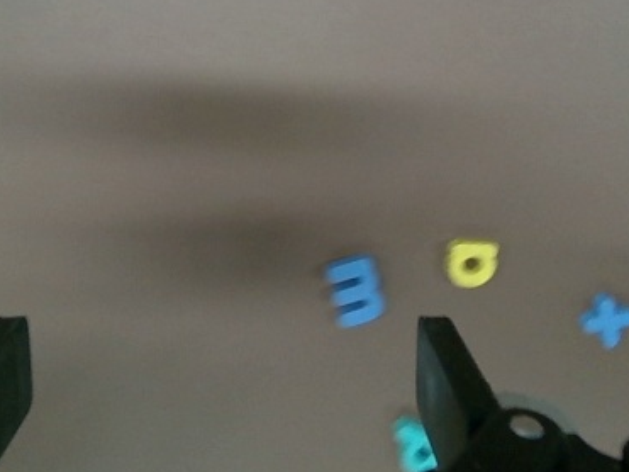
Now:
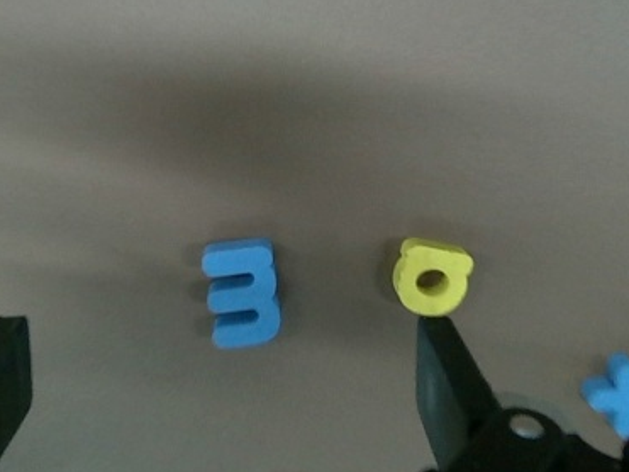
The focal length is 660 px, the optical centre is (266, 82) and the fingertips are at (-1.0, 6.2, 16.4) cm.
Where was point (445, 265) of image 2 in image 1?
[479, 253]
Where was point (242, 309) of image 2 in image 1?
[355, 301]
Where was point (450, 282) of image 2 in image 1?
[484, 264]
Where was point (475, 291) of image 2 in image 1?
[501, 265]
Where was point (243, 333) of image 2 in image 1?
[358, 315]
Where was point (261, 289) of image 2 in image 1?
[368, 285]
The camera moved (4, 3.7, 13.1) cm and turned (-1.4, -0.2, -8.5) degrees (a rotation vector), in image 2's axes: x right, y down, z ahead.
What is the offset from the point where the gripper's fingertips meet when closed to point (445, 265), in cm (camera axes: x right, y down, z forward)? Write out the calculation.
In image 1: (479, 253)
Lens distortion: small
With the camera's turn undone = (479, 253) rotated by (1.4, 0.2, 8.5) degrees = (454, 266)
Parallax in x = 454 − 445 = 9 px, too small to triangulate
Estimated depth ≈ 22.5 cm
Right of the camera = (x − centre x) × depth ÷ focal length = (445 − 266) × 22.5 ÷ 660 = 6.1 cm
Down from the camera = (y − centre y) × depth ÷ focal length = (265 − 82) × 22.5 ÷ 660 = 6.2 cm
Offset = (right, down, depth) − fingertips = (6.1, 6.2, 22.5) − (-1.0, 6.2, 16.4) = (7.1, 0.0, 6.1) cm
Would closing now pinch that exact spot? no
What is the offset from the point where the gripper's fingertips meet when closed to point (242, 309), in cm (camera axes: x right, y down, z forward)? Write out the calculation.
In image 1: (355, 301)
Lens distortion: small
With the camera's turn undone = (355, 301) rotated by (1.4, 0.2, 8.5) degrees = (325, 294)
Parallax in x = 325 − 242 = 83 px
Pixels from centre = 325 − 266 = 59 px
Depth = (focal length × move right − pixels from centre × move ahead) ÷ parallax = (660 × 4 − 59 × 13.1) ÷ 83 = (2640 − 772.9) ÷ 83 = 1867.1 ÷ 83 = 22.5 cm
Right of the camera = (x − centre x) × depth ÷ focal length = (242 − 266) × 22.5 ÷ 660 = -0.8 cm
Down from the camera = (y − centre y) × depth ÷ focal length = (309 − 82) × 22.5 ÷ 660 = 7.7 cm
Offset = (right, down, depth) − fingertips = (-0.8, 7.7, 22.5) − (-1.0, 6.2, 16.4) = (0.2, 1.5, 6.1) cm
Would closing now pinch that exact spot? no
